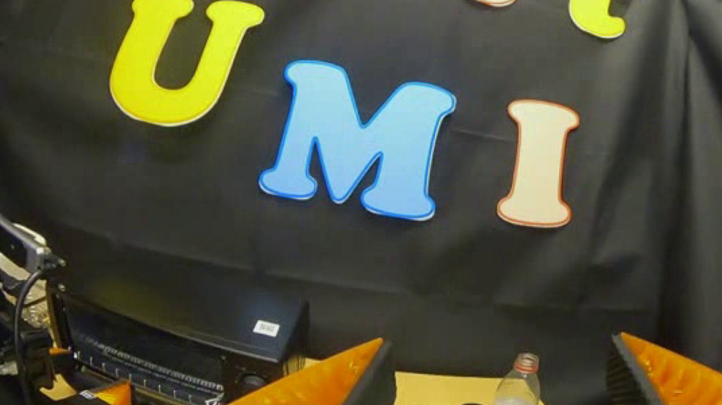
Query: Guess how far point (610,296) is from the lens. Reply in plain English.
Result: The estimated depth of point (610,296) from the camera is 771 mm.
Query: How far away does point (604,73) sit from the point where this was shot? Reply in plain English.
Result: Looking through the camera, point (604,73) is about 763 mm away.
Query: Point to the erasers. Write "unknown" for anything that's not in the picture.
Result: unknown
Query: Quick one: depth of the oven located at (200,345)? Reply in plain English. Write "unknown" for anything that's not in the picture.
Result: The oven located at (200,345) appears at a camera distance of 459 mm.
